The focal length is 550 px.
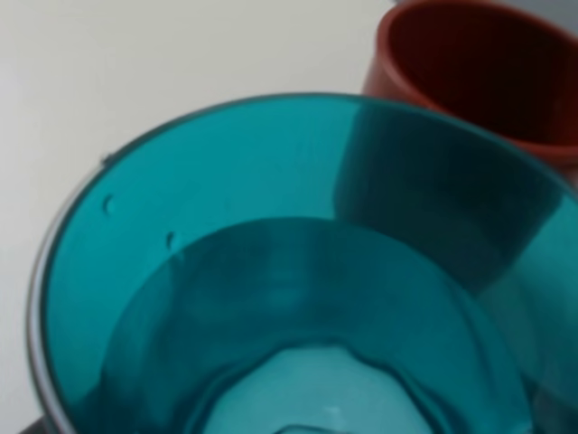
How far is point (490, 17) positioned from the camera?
19.4 centimetres

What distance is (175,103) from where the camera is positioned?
0.882 ft

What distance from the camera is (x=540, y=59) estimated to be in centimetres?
19.7
